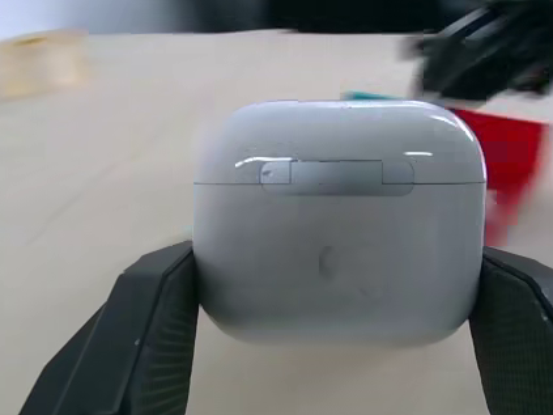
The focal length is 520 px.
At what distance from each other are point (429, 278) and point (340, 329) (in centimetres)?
1.8

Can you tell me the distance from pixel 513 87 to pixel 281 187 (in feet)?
0.712

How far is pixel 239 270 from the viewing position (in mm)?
90

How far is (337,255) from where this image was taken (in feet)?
0.284

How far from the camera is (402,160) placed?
3.33 inches

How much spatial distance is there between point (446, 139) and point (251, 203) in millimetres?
34

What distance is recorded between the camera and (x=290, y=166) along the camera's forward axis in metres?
0.086

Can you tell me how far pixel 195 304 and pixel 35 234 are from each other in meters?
0.282

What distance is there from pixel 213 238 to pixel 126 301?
21 mm

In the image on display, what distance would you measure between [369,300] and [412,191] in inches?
0.78

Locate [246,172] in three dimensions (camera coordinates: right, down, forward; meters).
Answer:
(-0.005, -0.006, 0.088)

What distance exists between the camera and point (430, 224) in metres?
0.085

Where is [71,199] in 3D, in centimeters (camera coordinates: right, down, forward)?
(-15.0, -0.5, 38.2)

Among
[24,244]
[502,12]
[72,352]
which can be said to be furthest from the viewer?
[24,244]

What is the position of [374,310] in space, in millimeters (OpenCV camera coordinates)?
(17, 18, 87)

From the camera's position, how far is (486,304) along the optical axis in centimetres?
8.9

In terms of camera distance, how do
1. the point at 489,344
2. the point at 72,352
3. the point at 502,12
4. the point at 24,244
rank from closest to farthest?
the point at 72,352 < the point at 489,344 < the point at 502,12 < the point at 24,244

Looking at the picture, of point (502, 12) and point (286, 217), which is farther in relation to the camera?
point (502, 12)

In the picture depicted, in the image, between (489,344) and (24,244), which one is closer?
(489,344)

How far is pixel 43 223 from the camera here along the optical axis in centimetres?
35.4

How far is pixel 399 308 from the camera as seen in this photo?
86mm

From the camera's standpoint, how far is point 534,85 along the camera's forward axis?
0.259 meters

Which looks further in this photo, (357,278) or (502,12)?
(502,12)
